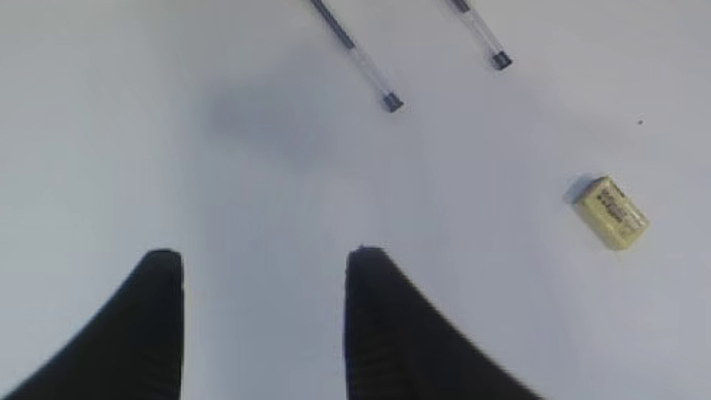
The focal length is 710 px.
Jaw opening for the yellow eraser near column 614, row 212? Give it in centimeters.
2.4 centimeters or so.
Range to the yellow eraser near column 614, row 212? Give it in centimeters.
I'd estimate 36.8 centimeters.
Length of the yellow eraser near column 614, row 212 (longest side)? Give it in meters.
Roughly 0.034 meters at its longest.
